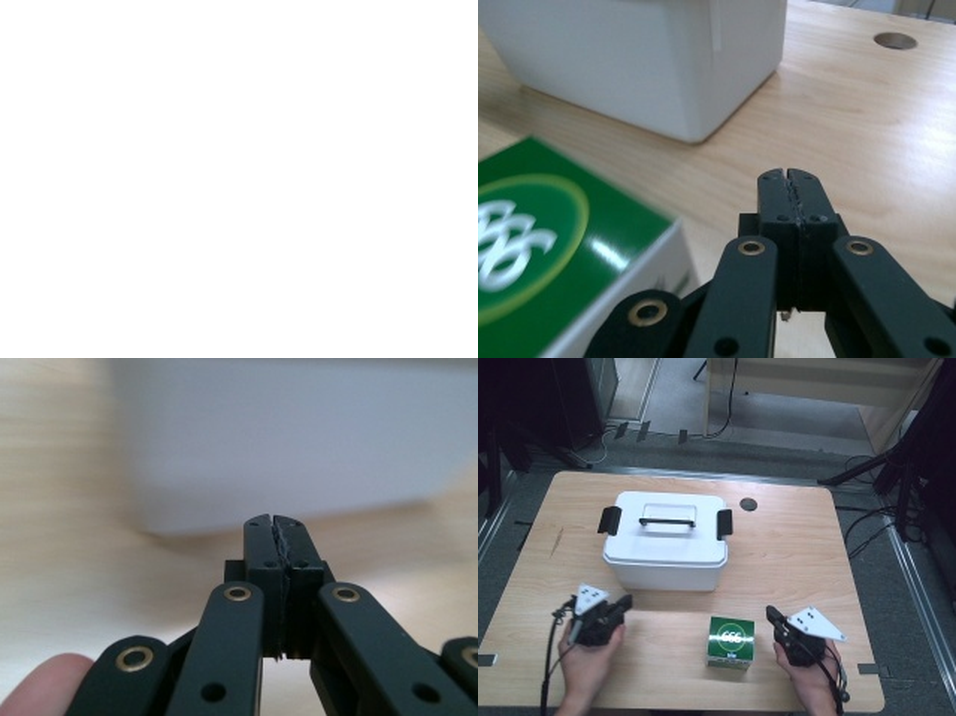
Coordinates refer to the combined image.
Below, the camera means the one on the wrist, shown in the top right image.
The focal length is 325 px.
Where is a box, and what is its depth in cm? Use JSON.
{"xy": [629, 60], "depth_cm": 20.6}
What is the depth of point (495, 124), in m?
0.268
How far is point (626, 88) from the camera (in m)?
0.228
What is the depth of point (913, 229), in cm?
19.2
